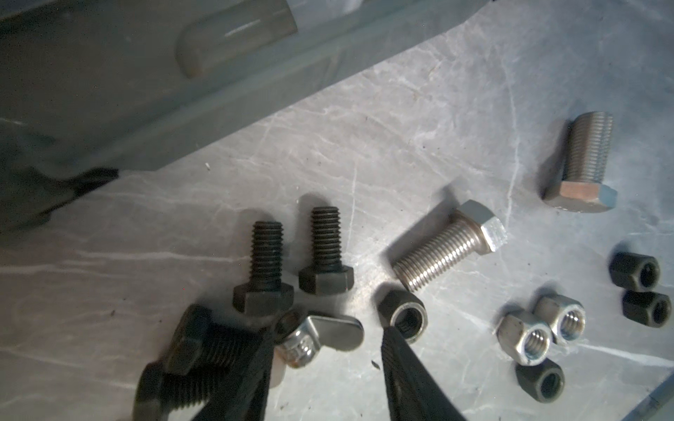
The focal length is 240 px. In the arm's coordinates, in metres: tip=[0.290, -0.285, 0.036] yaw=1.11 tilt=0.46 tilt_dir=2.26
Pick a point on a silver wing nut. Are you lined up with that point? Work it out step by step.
Silver wing nut: at (309, 339)
Going straight down, the gripper lands at: (322, 330)
Offset right in the picture ≈ -0.006 m
Offset up in the picture ≈ -0.002 m
Picture right, in the arm's axes = (cos(yaw), sin(yaw)) = (cos(1.11), sin(1.11)) = (0.445, 0.896)
Picture up, in the arm's axes = (-sin(yaw), cos(yaw)) = (-0.896, 0.445)
Move = offset right × picture right + offset up × picture up = -0.006 × (0.445, 0.896) + (-0.002) × (-0.896, 0.445) = (-0.001, -0.006) m
New position = tip + move = (0.290, -0.285) + (-0.001, -0.006) = (0.289, -0.291) m
Length of the move = √((-0.001)² + (-0.006)²) = 0.006 m
Lined up (within 0.02 m)? 0.006 < 0.02, so yes
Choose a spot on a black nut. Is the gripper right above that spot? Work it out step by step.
Black nut: at (402, 316)
Going straight down, the gripper lands at: (322, 330)
Offset right in the picture ≈ 0.044 m
Offset up in the picture ≈ -0.004 m
Picture right, in the arm's axes = (cos(yaw), sin(yaw)) = (cos(1.11), sin(1.11)) = (0.445, 0.896)
Picture up, in the arm's axes = (-sin(yaw), cos(yaw)) = (-0.896, 0.445)
Move = offset right × picture right + offset up × picture up = 0.044 × (0.445, 0.896) + (-0.004) × (-0.896, 0.445) = (0.023, 0.038) m
New position = tip + move = (0.290, -0.285) + (0.023, 0.038) = (0.313, -0.247) m
Length of the move = √(0.023² + 0.038²) = 0.044 m
Lined up (within 0.02 m)? 0.044 ≥ 0.02, so no
